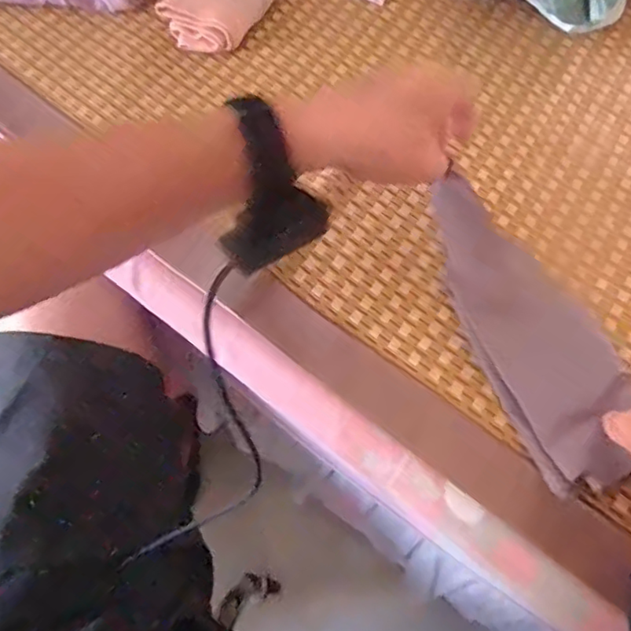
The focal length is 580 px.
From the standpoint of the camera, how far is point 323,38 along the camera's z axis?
0.56m

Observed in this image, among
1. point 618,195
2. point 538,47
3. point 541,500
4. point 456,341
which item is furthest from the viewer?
point 538,47

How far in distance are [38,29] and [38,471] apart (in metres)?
0.45

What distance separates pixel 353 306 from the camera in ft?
1.51

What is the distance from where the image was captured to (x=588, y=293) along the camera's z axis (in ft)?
1.48

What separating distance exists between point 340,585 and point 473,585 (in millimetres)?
466

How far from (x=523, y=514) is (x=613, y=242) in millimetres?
233

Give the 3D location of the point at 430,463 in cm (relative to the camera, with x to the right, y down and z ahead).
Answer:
(8.2, 10.2, 41.9)

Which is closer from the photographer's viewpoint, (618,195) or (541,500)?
(541,500)

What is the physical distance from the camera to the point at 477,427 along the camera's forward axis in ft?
1.34

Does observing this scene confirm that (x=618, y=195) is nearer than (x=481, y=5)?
Yes

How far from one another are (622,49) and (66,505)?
0.67 m

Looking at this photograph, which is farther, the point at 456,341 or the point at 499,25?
the point at 499,25

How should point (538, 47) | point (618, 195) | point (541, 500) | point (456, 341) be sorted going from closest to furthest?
point (541, 500) < point (456, 341) < point (618, 195) < point (538, 47)

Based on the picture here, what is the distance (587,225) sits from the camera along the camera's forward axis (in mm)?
474

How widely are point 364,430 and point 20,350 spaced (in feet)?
0.98

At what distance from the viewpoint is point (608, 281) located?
455 mm

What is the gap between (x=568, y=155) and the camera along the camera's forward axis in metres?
0.50

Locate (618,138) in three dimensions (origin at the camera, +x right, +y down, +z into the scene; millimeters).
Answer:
(283, -166, 511)

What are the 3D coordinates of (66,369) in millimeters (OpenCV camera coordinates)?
(-208, 42, 503)

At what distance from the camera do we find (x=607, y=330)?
436mm

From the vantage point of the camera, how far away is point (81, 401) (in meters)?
0.50

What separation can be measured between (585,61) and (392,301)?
12.99 inches
